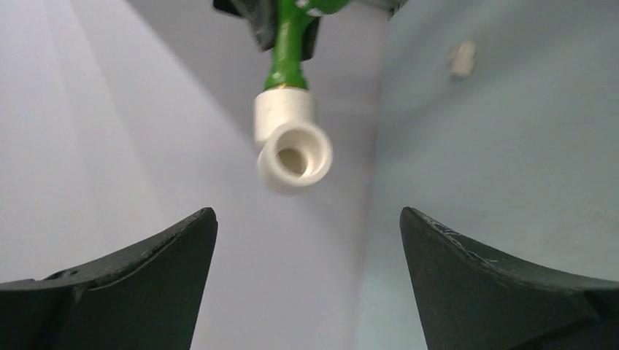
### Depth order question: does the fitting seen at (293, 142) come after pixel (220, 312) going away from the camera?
No

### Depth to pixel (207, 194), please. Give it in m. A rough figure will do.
0.75 meters

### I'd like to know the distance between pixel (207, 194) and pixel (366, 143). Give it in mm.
451 millimeters

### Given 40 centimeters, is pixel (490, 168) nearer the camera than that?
No

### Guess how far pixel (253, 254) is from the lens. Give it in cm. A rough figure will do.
78 centimeters

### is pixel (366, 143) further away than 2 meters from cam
No

